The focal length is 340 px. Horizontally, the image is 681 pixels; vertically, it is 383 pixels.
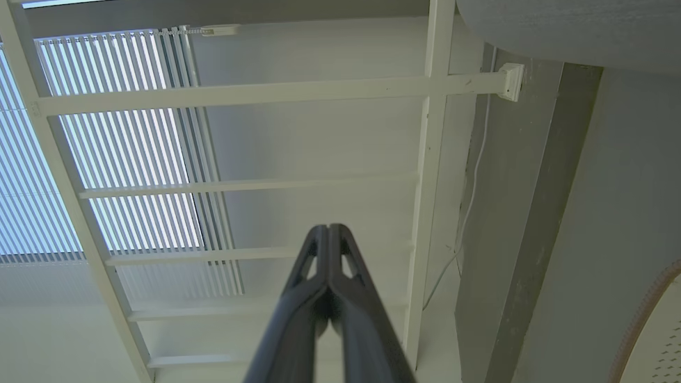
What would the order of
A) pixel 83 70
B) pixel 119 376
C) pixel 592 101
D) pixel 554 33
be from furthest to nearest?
pixel 119 376 → pixel 83 70 → pixel 592 101 → pixel 554 33

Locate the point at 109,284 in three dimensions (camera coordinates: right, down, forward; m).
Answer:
(-0.615, 0.249, 0.849)

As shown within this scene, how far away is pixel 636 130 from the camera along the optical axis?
19.26 inches

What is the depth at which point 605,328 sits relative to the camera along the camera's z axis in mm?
558

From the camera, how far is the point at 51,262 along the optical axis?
1006mm

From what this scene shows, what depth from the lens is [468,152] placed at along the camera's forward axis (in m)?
0.810

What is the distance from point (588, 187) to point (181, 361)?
3.649 ft

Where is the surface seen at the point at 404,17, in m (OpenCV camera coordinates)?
(0.136, -0.371, 0.748)

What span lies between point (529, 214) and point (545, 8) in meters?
0.585

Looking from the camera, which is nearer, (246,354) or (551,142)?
(551,142)

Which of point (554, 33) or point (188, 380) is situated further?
point (188, 380)

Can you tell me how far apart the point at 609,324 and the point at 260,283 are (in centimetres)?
86.6

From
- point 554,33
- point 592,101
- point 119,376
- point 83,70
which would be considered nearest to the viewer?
point 554,33

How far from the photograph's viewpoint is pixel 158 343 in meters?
1.024

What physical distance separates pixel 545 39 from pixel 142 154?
0.875 metres

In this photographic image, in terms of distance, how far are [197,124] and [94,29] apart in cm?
28.5

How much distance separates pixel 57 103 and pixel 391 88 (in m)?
0.673

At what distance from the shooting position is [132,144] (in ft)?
2.694

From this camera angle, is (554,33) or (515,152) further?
(515,152)

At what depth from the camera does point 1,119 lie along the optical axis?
80.7cm

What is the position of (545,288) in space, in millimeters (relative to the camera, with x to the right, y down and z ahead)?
(409, 195, 691)

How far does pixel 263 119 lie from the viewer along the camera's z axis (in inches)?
34.54

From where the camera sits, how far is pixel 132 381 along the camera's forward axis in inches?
37.99
